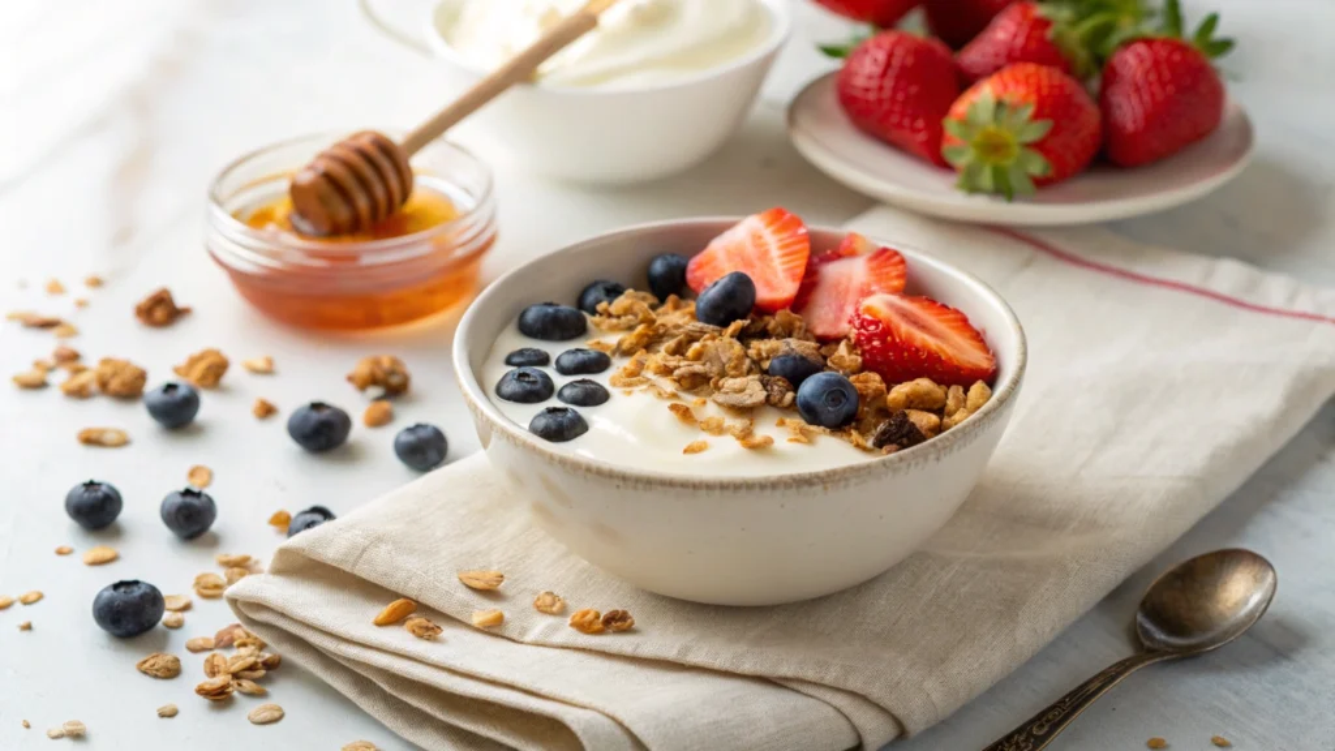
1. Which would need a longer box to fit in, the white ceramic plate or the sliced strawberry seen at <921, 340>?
white ceramic plate
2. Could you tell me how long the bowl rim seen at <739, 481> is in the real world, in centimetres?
12.6
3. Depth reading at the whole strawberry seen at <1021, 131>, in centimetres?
68.5
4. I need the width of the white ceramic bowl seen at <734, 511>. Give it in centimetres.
11.5
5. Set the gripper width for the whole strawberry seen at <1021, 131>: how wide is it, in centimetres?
3.9
